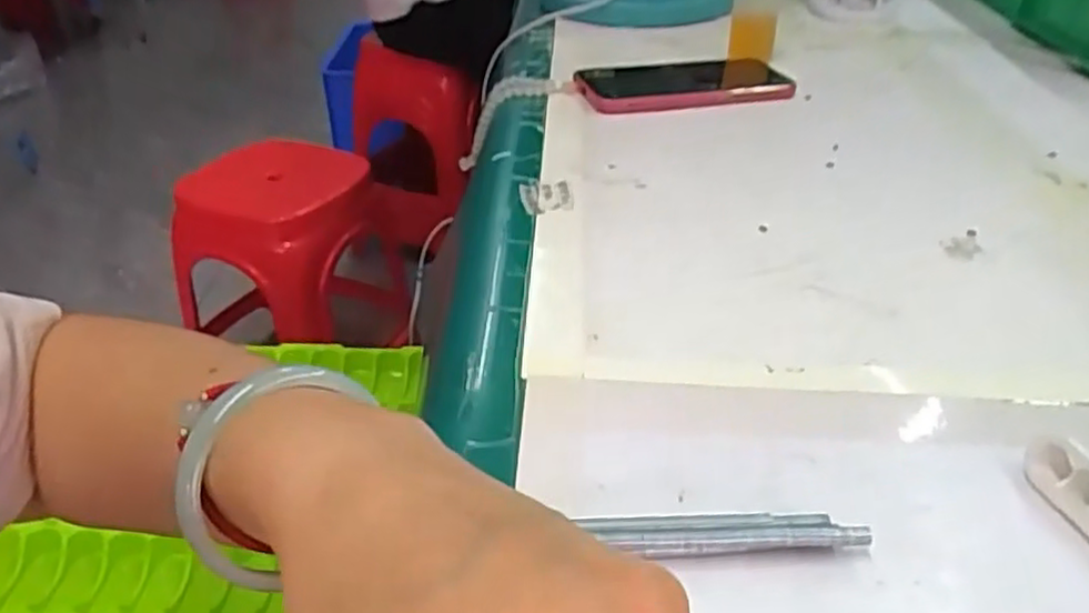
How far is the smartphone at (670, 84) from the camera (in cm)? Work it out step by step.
Edge pixels: (580, 93), (791, 80)
True span parallel to the image plane ≈ 16.6 cm
Span in pixels = sqrt((791 - 580)^2 + (93 - 80)^2) = 211 px
Focal length ≈ 800 px
Depth = focal length * true span / span in pixels = 800 * 16.6 / 211 = 62.9 cm
